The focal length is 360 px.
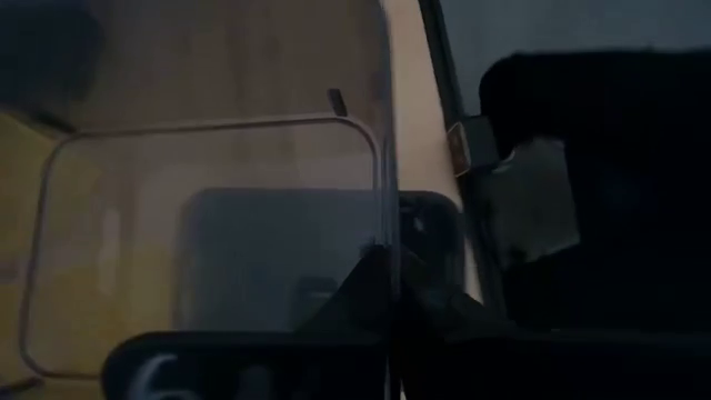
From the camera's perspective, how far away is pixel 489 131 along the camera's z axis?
0.971 ft

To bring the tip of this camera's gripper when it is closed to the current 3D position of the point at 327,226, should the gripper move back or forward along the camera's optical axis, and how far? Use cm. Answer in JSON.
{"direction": "forward", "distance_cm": 13.0}

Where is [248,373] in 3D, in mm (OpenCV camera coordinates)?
(-11, 16, 34)

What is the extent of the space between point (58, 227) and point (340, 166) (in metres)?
0.212

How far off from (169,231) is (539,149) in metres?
0.329

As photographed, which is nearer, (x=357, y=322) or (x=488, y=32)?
(x=357, y=322)

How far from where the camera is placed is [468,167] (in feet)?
0.968

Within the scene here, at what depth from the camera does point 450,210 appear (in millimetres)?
338

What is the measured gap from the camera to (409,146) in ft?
1.191

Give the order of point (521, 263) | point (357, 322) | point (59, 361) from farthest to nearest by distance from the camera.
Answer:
point (521, 263) → point (59, 361) → point (357, 322)

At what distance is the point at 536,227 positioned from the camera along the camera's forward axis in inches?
13.19

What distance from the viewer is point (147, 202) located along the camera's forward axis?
0.256m

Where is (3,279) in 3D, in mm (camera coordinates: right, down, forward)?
(-251, 54, 253)

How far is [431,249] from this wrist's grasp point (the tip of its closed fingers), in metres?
0.218

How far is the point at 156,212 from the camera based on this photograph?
0.254 meters

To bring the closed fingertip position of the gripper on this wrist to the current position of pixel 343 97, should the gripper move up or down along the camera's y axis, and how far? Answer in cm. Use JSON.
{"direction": "up", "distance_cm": 9.3}

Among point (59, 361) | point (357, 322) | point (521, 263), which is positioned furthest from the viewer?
point (521, 263)

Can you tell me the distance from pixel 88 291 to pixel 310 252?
0.533 feet

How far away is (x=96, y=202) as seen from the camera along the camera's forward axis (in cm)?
26.0

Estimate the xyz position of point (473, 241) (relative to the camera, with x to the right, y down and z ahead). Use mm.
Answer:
(109, 36, 340)

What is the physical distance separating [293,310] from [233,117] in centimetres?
14.4

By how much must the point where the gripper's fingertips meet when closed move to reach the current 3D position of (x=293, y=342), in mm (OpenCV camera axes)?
(-16, -6, -75)

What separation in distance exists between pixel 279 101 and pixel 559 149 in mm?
266

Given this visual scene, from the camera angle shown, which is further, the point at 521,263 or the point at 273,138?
the point at 521,263

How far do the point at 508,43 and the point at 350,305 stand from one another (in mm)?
383

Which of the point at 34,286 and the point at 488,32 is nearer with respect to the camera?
the point at 34,286

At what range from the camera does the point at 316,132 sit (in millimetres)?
254
